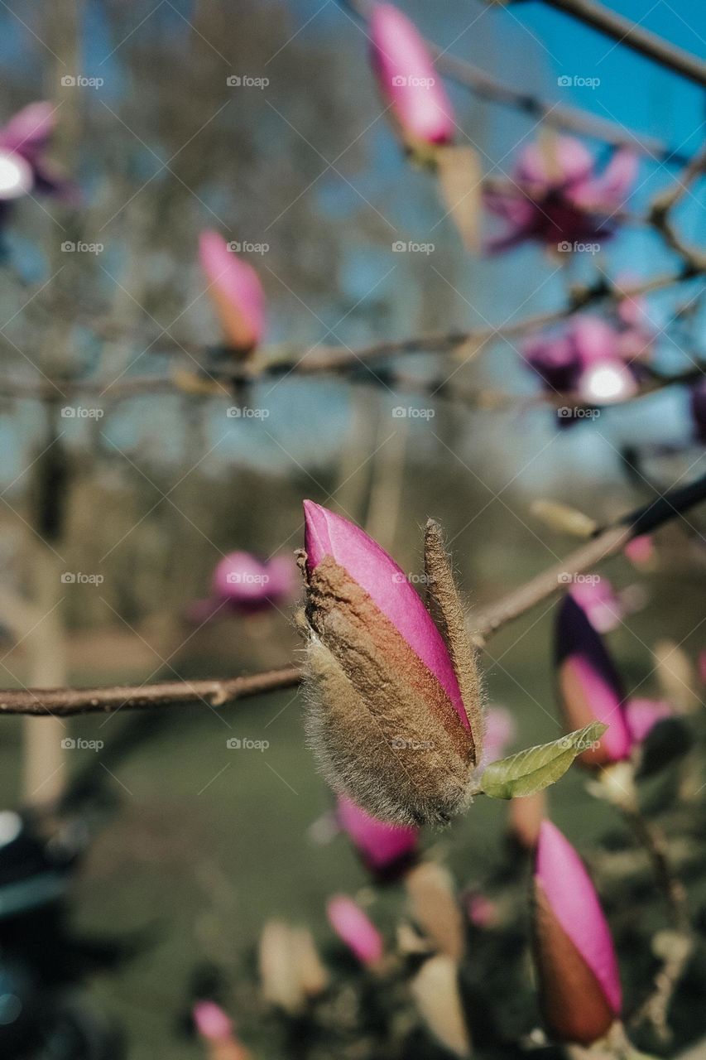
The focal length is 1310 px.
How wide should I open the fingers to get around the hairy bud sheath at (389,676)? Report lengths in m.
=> 0.031
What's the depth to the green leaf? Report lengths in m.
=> 0.237
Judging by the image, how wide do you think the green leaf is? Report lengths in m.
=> 0.008
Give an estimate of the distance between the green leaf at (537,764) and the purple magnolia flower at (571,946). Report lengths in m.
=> 0.069
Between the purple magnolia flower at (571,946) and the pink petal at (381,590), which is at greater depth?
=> purple magnolia flower
